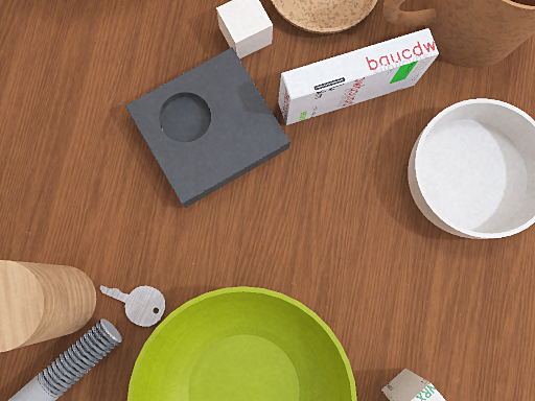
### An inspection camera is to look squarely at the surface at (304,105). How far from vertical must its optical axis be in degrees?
90°.

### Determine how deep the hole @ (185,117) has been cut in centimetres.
1 cm.

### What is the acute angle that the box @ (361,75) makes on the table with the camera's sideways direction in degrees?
18°.

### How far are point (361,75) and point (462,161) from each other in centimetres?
10 cm.

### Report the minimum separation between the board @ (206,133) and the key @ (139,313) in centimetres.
6 cm.

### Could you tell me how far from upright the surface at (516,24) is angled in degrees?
1°.

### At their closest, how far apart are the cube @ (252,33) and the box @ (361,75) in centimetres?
4 cm.

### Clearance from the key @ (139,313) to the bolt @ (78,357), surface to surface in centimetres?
1 cm.

